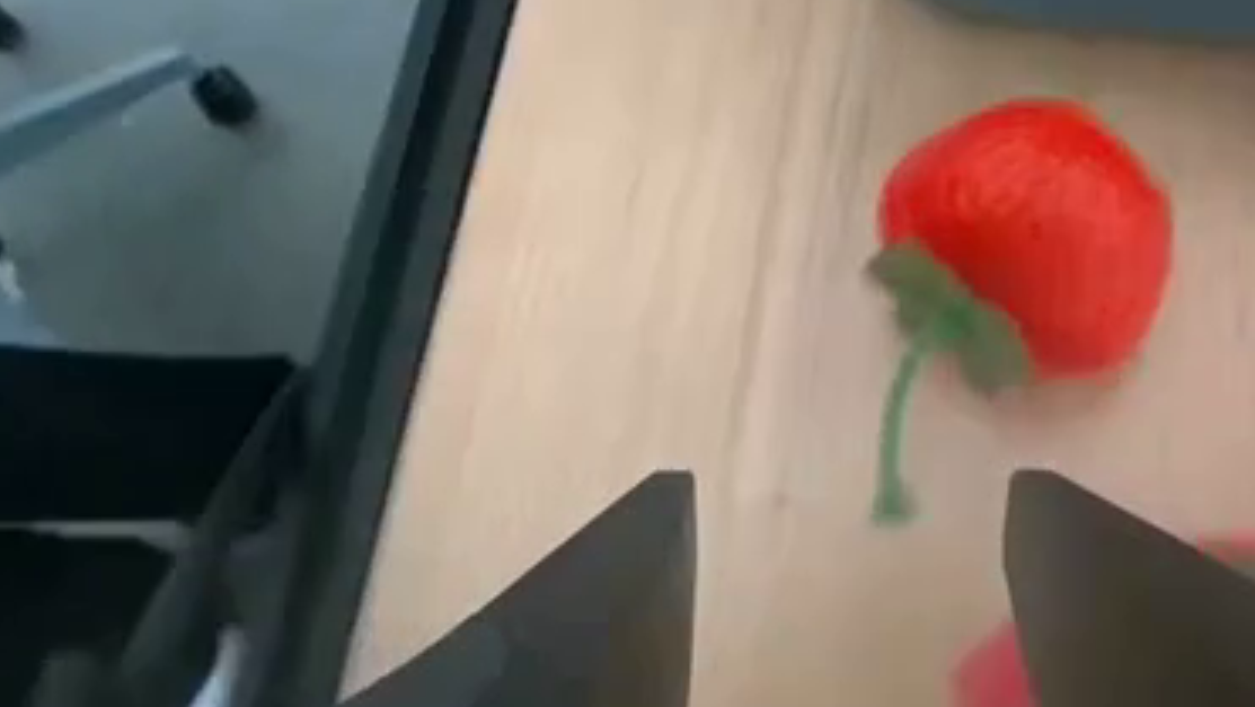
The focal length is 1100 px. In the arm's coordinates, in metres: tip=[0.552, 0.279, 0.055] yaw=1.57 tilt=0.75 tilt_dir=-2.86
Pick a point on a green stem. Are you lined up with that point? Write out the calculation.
Green stem: pixel (898, 438)
Where the gripper would land if it went straight down: (932, 574)
Gap right in the picture: about -0.004 m
Gap up in the picture: about 0.021 m
Picture right, in the arm's axes = (cos(yaw), sin(yaw)) = (cos(1.57), sin(1.57)) = (0.001, 1.000)
Picture up, in the arm's axes = (-sin(yaw), cos(yaw)) = (-1.000, 0.001)
Move = gap right * picture right + gap up * picture up = -0.004 * (0.001, 1.000) + 0.021 * (-1.000, 0.001) = (-0.021, -0.004) m
New position = tip + move = (0.552, 0.279) + (-0.021, -0.004) = (0.531, 0.275) m
Distance to move = sqrt((-0.021)^2 + (-0.004)^2) = 0.021 m
Lined up (within 0.02 m)? 0.021 >= 0.02, so no
